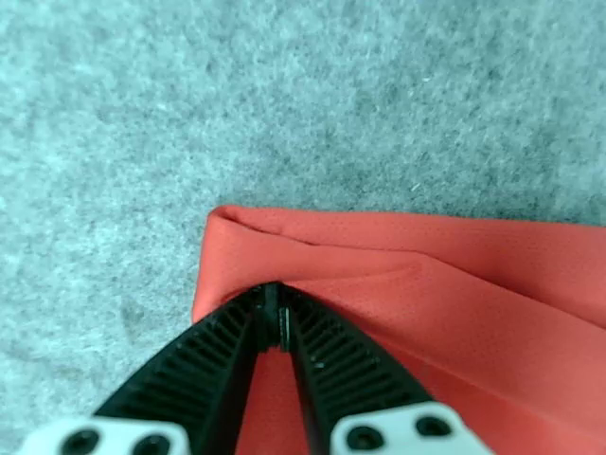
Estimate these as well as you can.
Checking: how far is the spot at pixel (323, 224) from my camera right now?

That's 116 millimeters.

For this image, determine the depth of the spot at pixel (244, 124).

Its depth is about 111 millimeters.

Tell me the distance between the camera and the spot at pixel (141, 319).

Roughly 125 millimeters from the viewpoint.

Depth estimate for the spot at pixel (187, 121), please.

About 109 millimeters from the camera.

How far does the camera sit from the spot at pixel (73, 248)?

Approximately 117 millimeters.

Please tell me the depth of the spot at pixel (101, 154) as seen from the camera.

110 millimeters from the camera.

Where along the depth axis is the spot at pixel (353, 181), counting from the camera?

Roughly 118 millimeters from the viewpoint.

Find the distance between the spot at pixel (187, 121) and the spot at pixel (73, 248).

It's about 47 millimeters.

